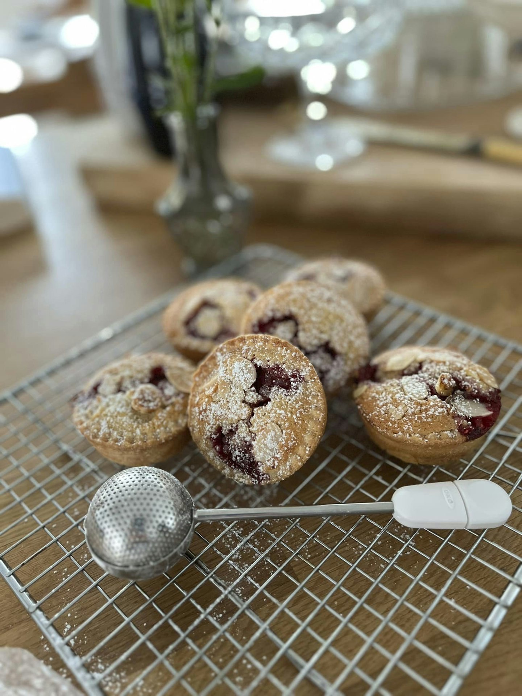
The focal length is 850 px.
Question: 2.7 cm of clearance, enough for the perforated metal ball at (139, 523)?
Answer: no

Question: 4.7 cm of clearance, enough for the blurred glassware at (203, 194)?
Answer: no

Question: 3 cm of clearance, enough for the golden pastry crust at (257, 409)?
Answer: no

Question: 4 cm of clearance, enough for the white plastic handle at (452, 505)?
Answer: yes

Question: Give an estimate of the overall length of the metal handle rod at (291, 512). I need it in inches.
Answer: approx. 3.7 in

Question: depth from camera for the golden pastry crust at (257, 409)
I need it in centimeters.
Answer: approx. 42.1 cm

